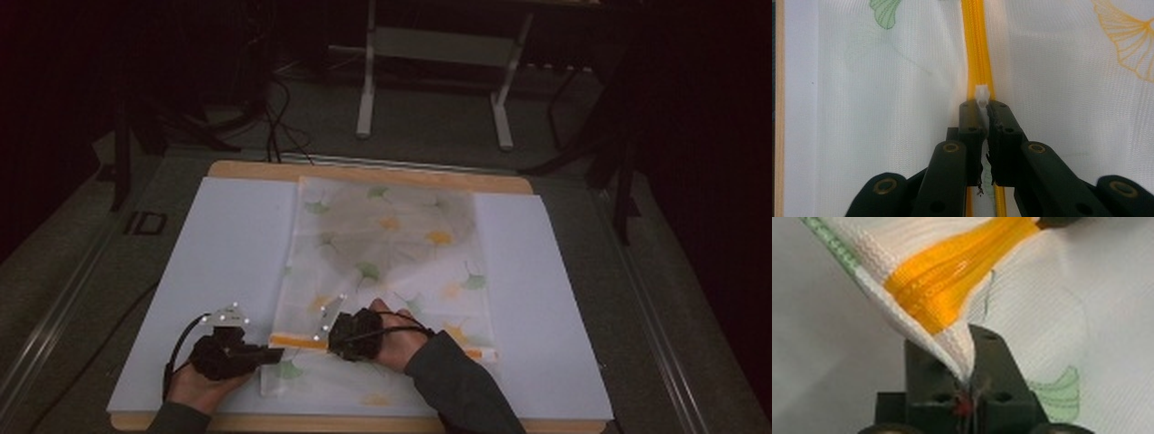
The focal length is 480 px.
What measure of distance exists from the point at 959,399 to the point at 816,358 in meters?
0.062

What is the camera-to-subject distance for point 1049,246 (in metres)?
0.211

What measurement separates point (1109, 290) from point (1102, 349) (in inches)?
1.24

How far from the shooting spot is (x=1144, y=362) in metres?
0.204

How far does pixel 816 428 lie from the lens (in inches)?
4.88

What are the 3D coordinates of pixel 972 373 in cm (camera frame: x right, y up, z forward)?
(0.2, -1.0, 9.4)

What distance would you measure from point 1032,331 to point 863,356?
0.245 feet

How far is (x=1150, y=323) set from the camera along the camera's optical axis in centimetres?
21.6

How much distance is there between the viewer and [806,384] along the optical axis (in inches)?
5.02

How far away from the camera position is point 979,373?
93 mm

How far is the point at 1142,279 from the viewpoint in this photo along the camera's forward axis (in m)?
0.227

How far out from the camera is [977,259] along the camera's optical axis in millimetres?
182

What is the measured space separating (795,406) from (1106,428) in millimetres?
114

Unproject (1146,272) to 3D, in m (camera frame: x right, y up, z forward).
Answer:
(0.083, 0.024, 0.231)

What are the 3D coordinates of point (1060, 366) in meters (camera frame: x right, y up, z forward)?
(0.036, -0.016, 0.183)

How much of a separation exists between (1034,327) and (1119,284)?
0.186 feet

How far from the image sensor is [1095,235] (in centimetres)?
22.8
